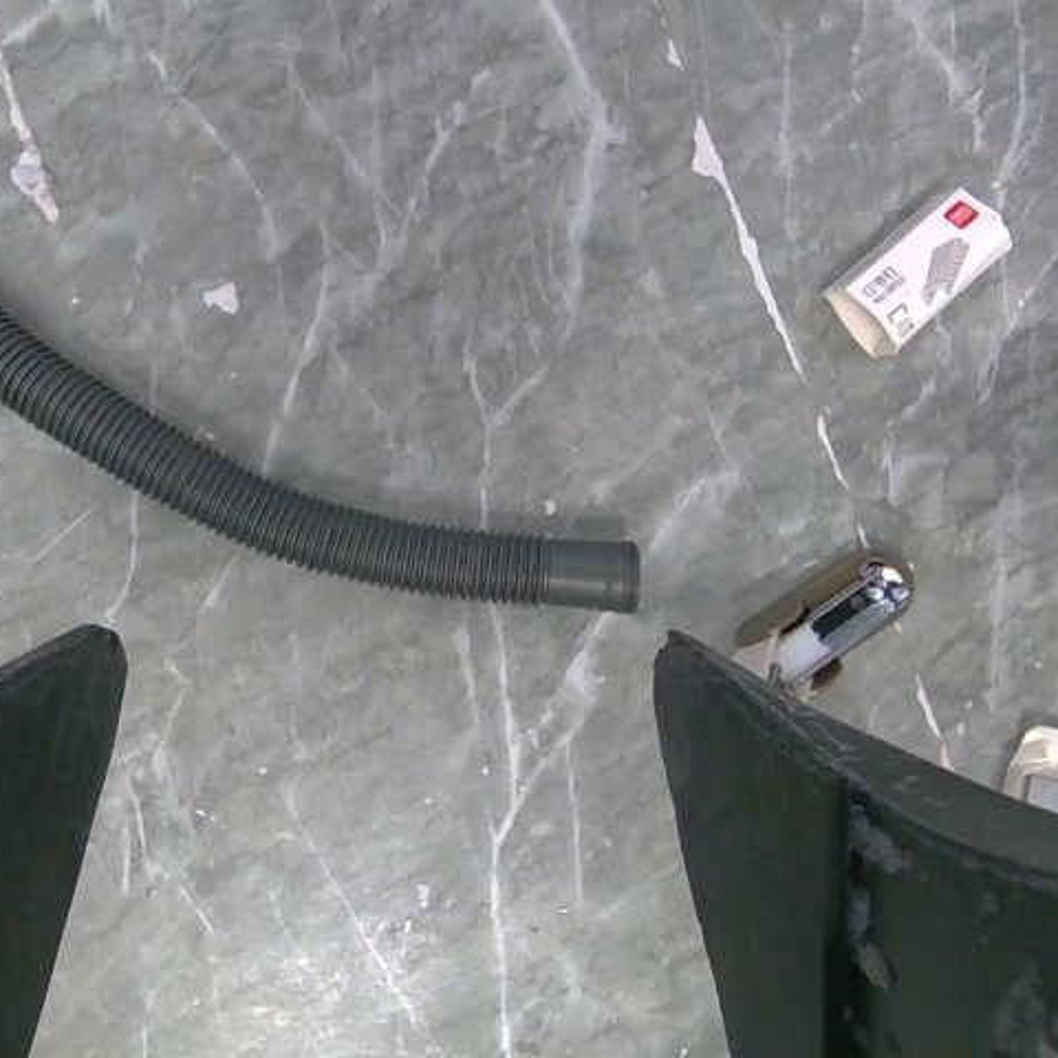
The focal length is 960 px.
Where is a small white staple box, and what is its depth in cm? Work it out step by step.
Pixel: (948, 243)
Opposite edges: (890, 236), (949, 302)
Size in the image = √((949 − 890)² + (302 − 236)²) = 89 px
Actual size ≈ 3.0 cm
Distance = focal length × actual size ÷ size in the image = 960 × 3.0 ÷ 89 = 32.4 cm
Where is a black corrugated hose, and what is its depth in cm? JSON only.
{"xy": [408, 556], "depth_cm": 31.5}
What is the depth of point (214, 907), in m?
0.338
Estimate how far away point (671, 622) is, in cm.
33.8
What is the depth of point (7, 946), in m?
0.109
